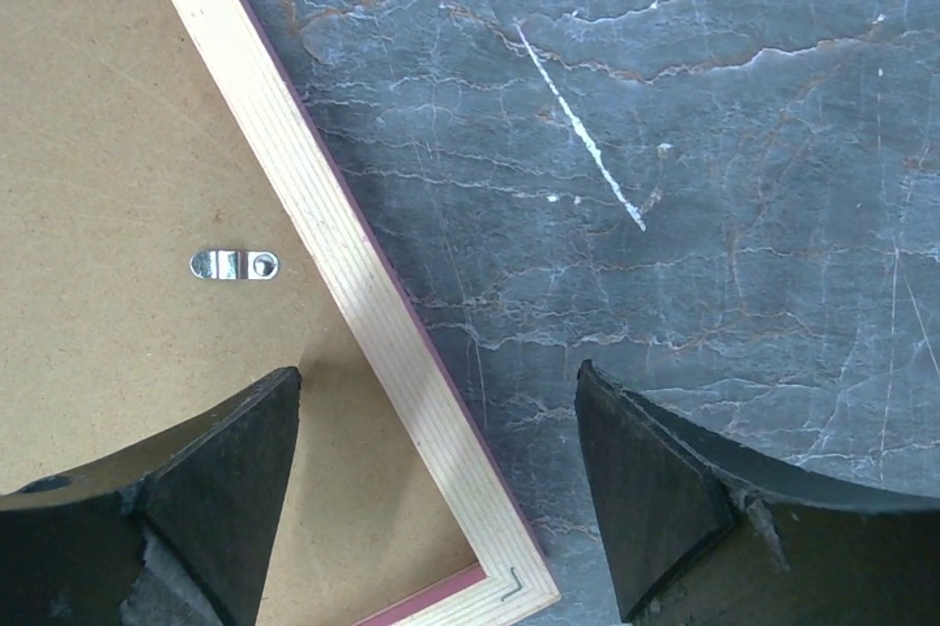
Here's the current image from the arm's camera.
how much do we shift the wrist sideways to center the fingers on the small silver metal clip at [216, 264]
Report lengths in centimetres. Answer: left: 6.2cm
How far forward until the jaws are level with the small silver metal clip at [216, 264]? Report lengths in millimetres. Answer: 30mm
